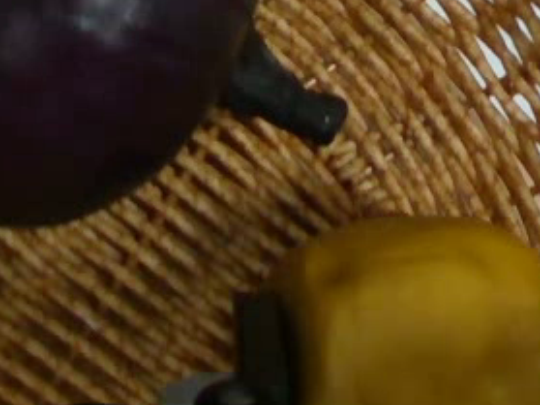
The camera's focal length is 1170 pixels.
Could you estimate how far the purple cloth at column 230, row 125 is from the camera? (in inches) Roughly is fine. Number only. Not found
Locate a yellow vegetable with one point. column 442, row 363
